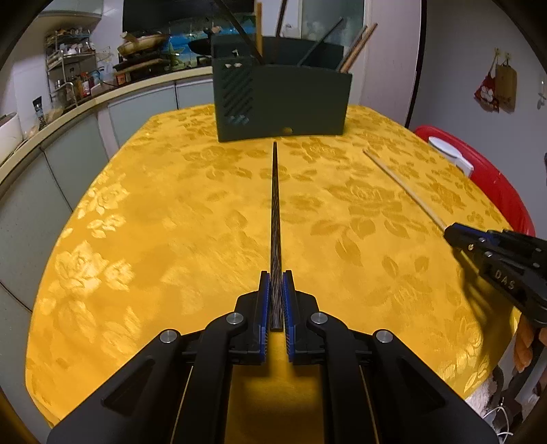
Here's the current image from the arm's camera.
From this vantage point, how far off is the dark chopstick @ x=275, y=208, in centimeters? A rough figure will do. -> Roughly 18 cm.
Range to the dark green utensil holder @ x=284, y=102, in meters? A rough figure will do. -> Roughly 0.26 m.
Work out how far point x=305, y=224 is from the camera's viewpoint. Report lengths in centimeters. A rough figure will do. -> Roughly 17 cm.
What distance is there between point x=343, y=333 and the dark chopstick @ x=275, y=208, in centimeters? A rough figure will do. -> Roughly 13 cm.
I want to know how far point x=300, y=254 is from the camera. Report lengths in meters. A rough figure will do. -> Roughly 0.15 m.
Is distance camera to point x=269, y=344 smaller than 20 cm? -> Yes.
